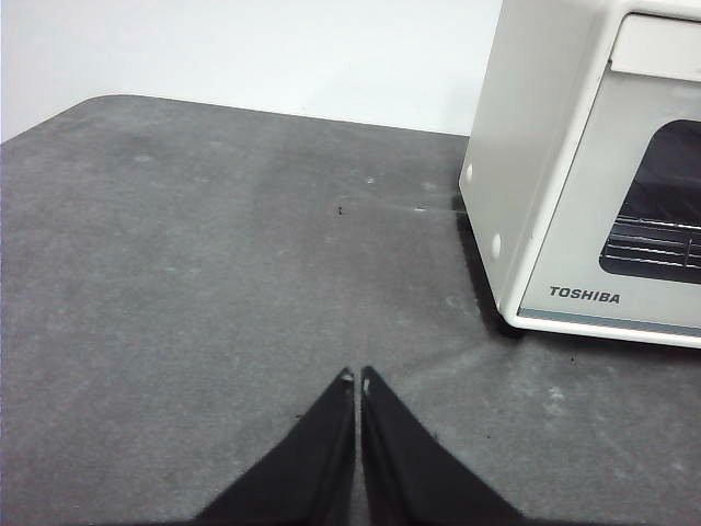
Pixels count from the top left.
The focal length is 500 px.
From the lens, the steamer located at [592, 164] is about 24.3 cm away.
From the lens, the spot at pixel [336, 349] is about 30.4 cm away.
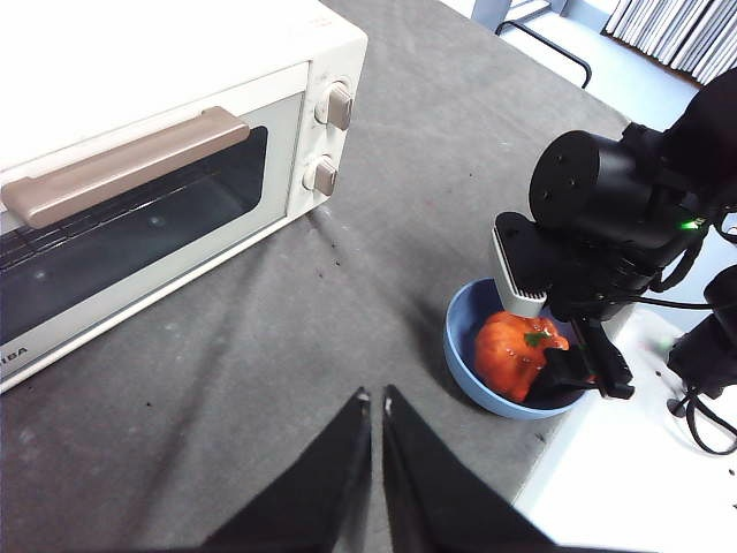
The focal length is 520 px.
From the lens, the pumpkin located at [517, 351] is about 43.9 cm away.
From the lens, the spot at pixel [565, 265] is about 35.3 cm away.
